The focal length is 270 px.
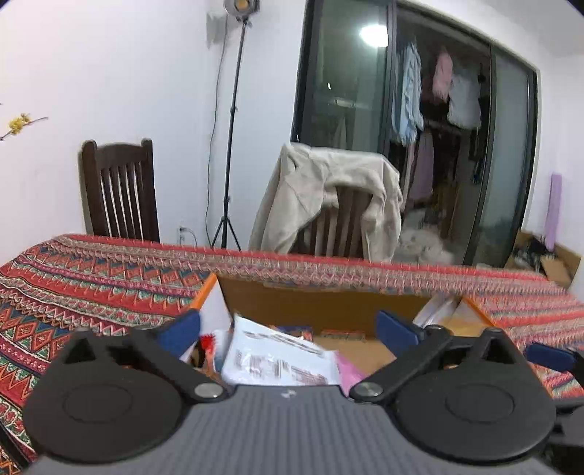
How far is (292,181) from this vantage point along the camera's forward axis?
102.5cm

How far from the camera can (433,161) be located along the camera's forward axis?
9.766 ft

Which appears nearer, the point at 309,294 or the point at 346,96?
the point at 309,294

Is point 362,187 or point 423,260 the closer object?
point 362,187

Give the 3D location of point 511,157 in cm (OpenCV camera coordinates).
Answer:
(202.0, -74.7, 182.8)

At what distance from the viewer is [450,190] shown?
3379 millimetres

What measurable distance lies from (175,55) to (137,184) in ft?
2.143

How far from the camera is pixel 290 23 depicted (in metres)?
1.418

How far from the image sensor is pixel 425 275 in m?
0.524

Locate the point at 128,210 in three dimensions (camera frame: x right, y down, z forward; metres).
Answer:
(-0.552, -0.092, 0.805)

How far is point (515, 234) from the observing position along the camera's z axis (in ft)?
6.524

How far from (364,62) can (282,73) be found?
635 millimetres

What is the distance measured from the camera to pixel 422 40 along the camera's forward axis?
1920 mm

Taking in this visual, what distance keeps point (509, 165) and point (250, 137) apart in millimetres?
2266

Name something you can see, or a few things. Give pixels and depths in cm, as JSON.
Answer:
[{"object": "cardboard box", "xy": [321, 303], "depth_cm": 30.7}, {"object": "white printed snack packet", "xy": [277, 358], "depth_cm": 16.2}]

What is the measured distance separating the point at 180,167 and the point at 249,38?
37.74 inches

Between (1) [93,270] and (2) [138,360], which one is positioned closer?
(2) [138,360]

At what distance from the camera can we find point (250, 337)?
16.9cm
